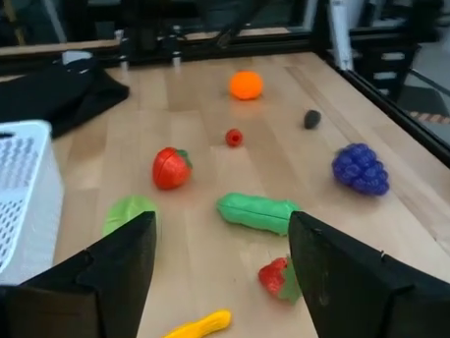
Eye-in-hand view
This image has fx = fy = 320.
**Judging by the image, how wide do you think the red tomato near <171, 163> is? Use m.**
Around 0.042 m across.

